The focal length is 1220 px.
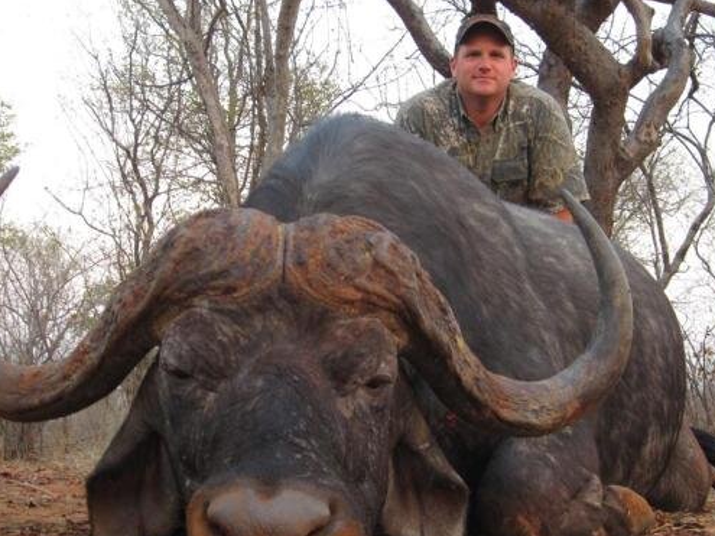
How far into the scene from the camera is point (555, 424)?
3.53m

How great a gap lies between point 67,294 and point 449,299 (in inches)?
299

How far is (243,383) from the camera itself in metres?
3.13

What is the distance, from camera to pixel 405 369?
3659 millimetres

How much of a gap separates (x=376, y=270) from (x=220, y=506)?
0.86 m

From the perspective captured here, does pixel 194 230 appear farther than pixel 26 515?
No

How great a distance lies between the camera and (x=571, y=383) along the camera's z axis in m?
3.56

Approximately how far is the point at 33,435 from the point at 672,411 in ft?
16.7

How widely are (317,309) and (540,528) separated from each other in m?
1.20

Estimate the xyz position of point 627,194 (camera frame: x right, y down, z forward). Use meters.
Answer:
(3.80, -1.04, 17.16)

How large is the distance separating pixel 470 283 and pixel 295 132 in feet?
22.3

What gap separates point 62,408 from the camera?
141 inches

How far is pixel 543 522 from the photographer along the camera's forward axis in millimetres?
3913

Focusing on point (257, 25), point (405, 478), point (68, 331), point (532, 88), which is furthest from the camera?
point (68, 331)

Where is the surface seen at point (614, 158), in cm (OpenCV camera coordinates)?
(176, -75, 837)

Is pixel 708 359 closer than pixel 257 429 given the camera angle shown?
No

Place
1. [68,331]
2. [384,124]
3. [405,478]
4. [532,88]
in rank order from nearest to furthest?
[405,478] < [384,124] < [532,88] < [68,331]

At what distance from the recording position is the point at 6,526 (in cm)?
475

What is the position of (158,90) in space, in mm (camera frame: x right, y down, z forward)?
(-2000, -1782, 12282)

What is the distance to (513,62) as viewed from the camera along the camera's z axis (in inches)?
271

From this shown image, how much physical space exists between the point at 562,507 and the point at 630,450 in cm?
135

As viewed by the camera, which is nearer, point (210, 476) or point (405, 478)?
point (210, 476)

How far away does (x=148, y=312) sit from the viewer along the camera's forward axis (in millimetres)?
3400
